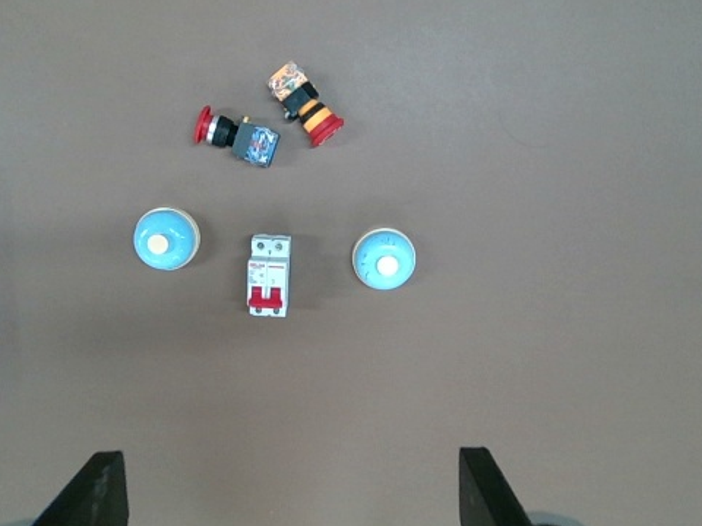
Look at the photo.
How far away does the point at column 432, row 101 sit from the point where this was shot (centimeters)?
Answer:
Close to 55.7 centimeters.
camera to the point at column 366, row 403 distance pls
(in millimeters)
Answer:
I'd estimate 622 millimeters.
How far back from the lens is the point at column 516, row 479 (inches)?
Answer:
Looks like 25.6 inches.
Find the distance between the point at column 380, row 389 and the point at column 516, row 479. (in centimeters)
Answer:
Looks like 19.2 centimeters.
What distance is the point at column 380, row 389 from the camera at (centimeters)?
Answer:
Looks like 61.9 centimeters.
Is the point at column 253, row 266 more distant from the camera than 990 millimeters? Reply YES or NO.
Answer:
NO
